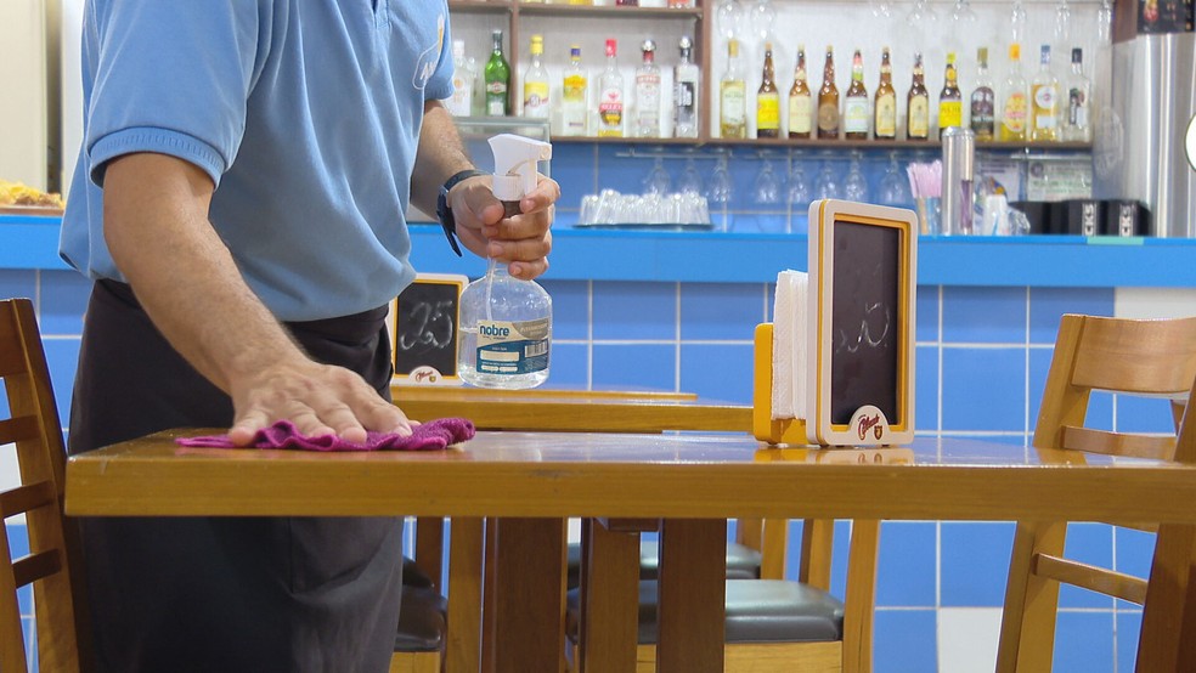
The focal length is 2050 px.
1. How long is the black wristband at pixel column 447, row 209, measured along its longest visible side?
It comes to about 9 cm.
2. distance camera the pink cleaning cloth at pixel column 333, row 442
162 cm from the camera.
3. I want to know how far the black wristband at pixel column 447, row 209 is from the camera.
225 cm or so.
